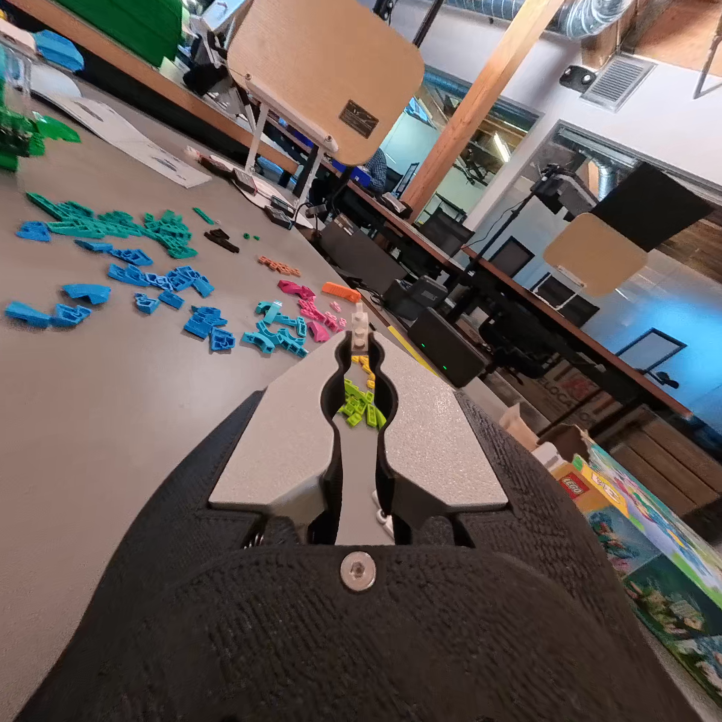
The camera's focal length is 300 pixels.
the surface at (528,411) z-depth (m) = 3.24
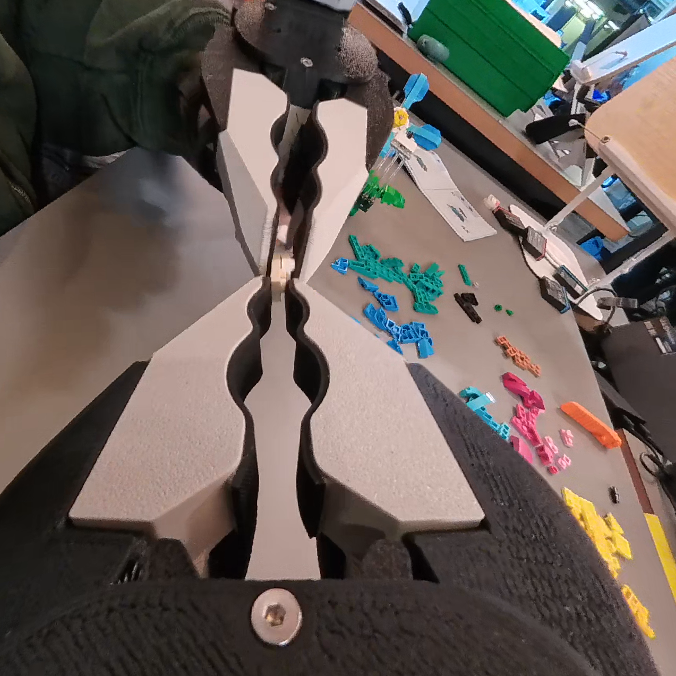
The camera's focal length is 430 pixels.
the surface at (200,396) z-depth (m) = 0.08
